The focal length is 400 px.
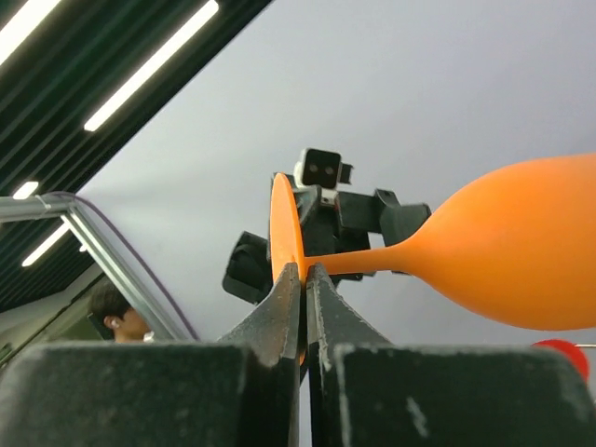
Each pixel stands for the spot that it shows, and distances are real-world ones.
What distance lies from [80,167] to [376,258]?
3383 millimetres

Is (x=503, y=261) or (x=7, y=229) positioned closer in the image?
(x=503, y=261)

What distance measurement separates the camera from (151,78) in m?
2.765

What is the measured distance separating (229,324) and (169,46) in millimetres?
2330

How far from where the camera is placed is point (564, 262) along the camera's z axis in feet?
0.454

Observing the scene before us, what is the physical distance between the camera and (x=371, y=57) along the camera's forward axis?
2.294ft

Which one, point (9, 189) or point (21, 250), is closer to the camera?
point (9, 189)

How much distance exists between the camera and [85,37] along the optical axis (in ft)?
6.974

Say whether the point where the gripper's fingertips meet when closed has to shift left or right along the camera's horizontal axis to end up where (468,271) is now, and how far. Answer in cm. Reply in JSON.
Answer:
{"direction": "right", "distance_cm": 6.3}

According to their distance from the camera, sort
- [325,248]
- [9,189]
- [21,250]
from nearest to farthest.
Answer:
[325,248], [9,189], [21,250]

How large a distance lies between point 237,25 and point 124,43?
919 millimetres

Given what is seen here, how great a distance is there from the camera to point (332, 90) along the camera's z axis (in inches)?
28.16

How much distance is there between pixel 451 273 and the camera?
0.157m

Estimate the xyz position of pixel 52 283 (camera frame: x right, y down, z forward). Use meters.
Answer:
(-2.695, 0.662, 4.473)

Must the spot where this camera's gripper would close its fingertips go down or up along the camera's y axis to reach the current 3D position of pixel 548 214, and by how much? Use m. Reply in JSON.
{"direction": "up", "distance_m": 0.020}

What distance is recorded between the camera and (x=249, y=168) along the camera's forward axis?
75.4cm

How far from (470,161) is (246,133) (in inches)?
15.90

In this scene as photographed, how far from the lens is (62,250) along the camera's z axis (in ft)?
13.307

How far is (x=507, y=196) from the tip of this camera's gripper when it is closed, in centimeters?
8.3

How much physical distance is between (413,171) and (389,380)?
71.0cm

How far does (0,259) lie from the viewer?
3414 mm

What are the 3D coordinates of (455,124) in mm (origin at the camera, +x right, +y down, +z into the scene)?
(273, -171, 687)

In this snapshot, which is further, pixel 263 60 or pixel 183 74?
pixel 183 74

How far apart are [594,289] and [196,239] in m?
0.716

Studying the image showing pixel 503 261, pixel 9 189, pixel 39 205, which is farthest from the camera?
pixel 9 189

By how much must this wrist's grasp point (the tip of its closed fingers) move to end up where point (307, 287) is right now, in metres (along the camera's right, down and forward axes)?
(0.000, 0.002, -0.031)

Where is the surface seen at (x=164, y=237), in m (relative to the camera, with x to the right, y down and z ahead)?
(-0.262, 0.029, 0.798)
